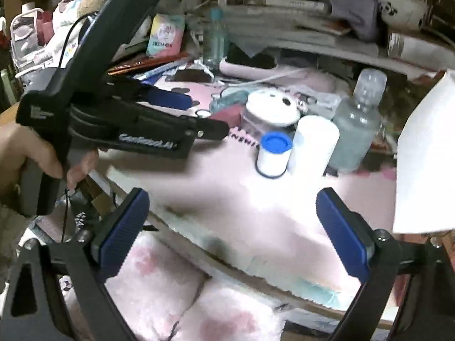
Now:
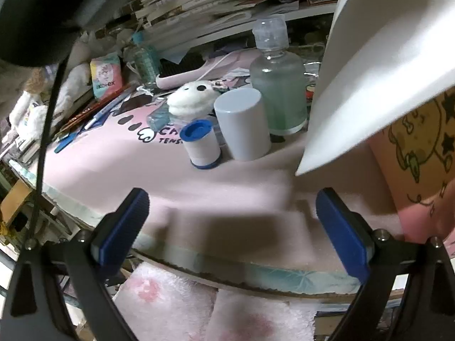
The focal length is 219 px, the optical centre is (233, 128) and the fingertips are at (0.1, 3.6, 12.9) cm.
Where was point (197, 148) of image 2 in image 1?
[271, 160]
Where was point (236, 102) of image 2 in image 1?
[317, 131]
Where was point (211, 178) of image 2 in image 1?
[268, 187]
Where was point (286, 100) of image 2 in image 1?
[358, 147]
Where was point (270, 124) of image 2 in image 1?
[332, 158]
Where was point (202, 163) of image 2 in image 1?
[268, 172]
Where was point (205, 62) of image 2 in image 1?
[275, 66]
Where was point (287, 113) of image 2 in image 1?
[353, 156]
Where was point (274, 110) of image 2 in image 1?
[343, 149]
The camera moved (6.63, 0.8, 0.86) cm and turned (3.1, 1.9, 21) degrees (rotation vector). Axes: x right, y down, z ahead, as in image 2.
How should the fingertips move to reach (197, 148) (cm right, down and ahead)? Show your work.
Same point in image 1: (271, 160)
Lens distortion: small
With the camera's turn undone = (271, 160) rotated by (-3.1, -1.9, -21) degrees = (275, 157)
Disparity in x = 275 − 197 = 78 px
Pixels from centre = 275 − 233 = 42 px
Depth = (focal length × move right − pixels from centre × move ahead) / disparity = (219 × 6.63 − 42 × 0.86) / 78 = (1451.97 − 36.12) / 78 = 1415.85 / 78 = 18.2 cm
Right of the camera = (x − centre x) × depth / focal length = (197 − 233) × 18.2 / 219 = -3.0 cm
Down from the camera = (y − centre y) × depth / focal length = (148 − 128) × 18.2 / 219 = 1.7 cm
From the fingertips = (right, down, depth) − fingertips = (-3.0, 1.7, 18.2) − (0.1, 3.6, 12.9) = (-3.1, -1.9, 5.3) cm
Would the fingertips close on that exact spot? no
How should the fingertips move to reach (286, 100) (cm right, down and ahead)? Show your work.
Same point in image 1: (358, 147)
Lens distortion: too large to triangulate
Depth ≈ 17.4 cm
Right of the camera = (x − centre x) × depth / focal length = (286 − 233) × 17.4 / 219 = 4.2 cm
Down from the camera = (y − centre y) × depth / focal length = (100 − 128) × 17.4 / 219 = -2.2 cm
From the fingertips = (right, down, depth) − fingertips = (4.2, -2.2, 17.4) − (0.1, 3.6, 12.9) = (4.1, -5.8, 4.5) cm
Would the fingertips close on that exact spot? no
